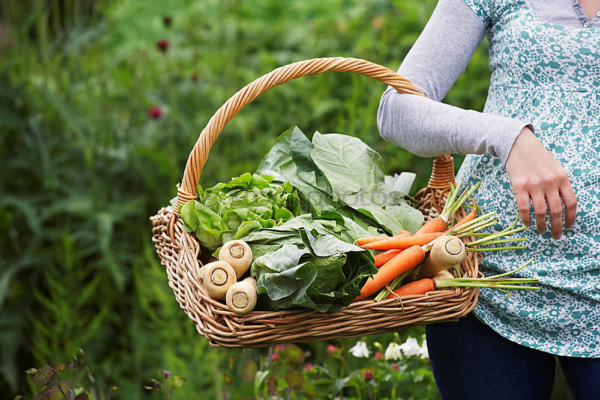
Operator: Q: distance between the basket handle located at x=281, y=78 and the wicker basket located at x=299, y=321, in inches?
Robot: 15.2 in
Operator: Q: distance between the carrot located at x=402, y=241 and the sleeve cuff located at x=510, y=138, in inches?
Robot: 9.1 in
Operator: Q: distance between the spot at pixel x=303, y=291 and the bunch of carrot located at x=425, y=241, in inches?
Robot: 9.8 in
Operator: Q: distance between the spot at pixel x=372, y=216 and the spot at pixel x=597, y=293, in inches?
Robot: 14.3 in
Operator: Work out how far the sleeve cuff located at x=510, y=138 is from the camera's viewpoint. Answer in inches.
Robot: 50.1 in
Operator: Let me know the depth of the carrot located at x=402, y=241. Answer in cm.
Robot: 137.7 cm
